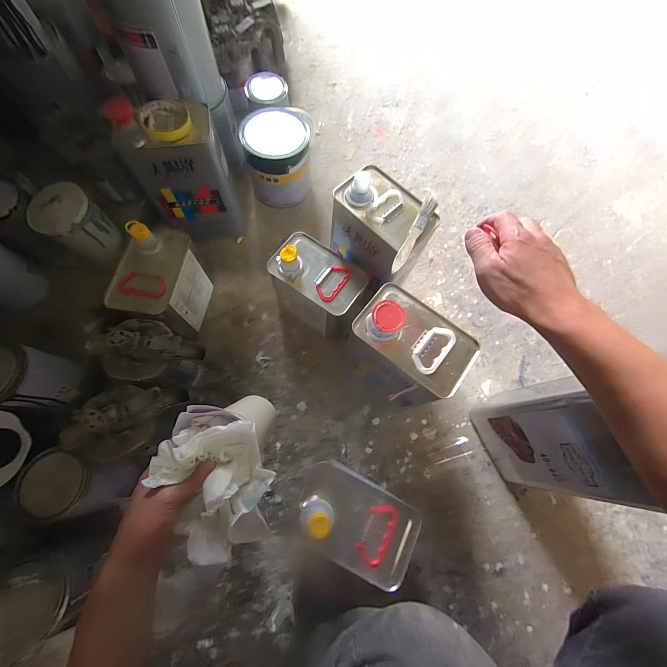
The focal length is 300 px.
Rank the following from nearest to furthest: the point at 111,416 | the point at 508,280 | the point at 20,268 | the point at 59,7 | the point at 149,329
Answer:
the point at 508,280 < the point at 111,416 < the point at 149,329 < the point at 20,268 < the point at 59,7

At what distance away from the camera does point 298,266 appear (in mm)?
574

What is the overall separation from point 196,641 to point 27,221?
2.630 ft

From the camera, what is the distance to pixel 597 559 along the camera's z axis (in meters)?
0.568

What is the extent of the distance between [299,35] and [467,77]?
1.956ft

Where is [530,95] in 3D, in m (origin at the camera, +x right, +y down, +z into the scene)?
(0.636, -0.770, 0.972)

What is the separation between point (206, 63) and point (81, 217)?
387mm

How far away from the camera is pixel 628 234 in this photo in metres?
0.798

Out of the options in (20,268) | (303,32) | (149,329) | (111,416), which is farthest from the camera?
(303,32)

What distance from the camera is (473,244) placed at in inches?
12.19

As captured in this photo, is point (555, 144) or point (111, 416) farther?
point (555, 144)

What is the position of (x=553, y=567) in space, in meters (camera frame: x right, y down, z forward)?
(0.417, 0.444, 0.570)

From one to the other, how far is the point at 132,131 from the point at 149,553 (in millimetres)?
622

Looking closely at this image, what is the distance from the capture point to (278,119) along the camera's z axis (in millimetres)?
708

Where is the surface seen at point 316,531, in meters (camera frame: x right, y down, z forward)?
(-0.022, 0.255, 0.387)

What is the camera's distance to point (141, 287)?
21.29 inches

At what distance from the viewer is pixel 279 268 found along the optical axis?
57.2 cm

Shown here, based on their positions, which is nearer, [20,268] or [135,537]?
[135,537]

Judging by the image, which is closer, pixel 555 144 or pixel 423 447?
pixel 423 447

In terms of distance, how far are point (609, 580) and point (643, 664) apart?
350mm

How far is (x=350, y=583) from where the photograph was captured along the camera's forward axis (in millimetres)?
482

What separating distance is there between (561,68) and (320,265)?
115.0 cm

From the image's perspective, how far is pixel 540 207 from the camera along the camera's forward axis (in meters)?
0.838
